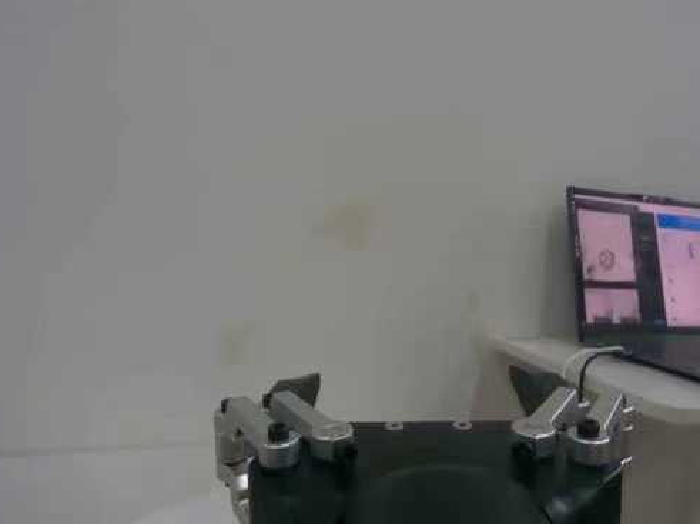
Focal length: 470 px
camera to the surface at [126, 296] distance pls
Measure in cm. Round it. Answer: 66 centimeters
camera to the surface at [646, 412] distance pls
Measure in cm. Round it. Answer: 44 centimeters
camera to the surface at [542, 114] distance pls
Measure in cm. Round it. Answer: 78 centimeters
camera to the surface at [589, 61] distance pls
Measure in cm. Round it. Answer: 80 centimeters
